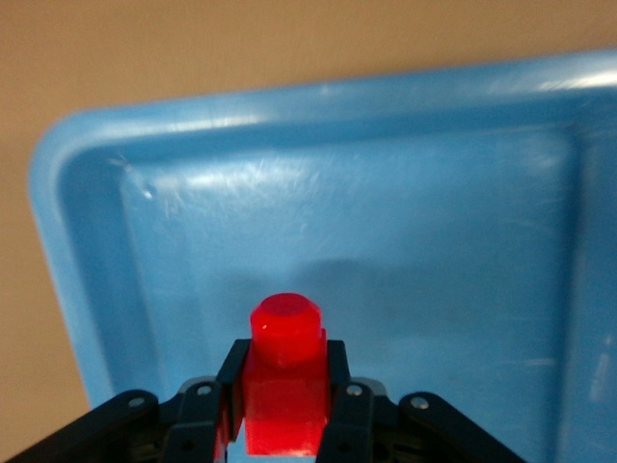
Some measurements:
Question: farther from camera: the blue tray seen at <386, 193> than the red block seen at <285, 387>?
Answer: yes

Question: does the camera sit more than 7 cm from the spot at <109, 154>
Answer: yes

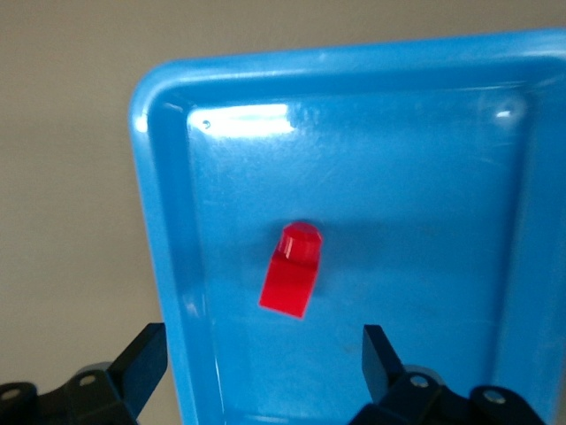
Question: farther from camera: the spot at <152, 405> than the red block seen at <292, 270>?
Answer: yes

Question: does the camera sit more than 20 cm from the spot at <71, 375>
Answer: yes

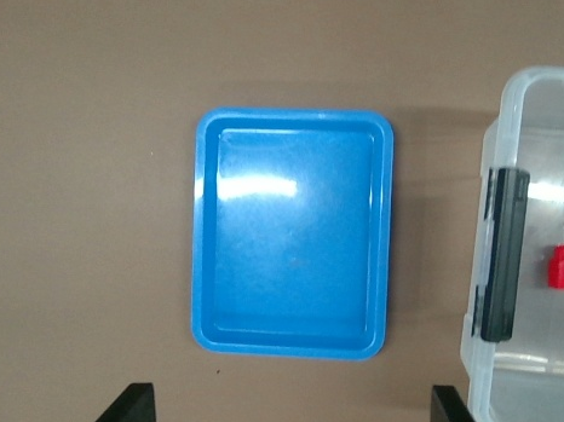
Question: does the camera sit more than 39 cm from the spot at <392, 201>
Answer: yes

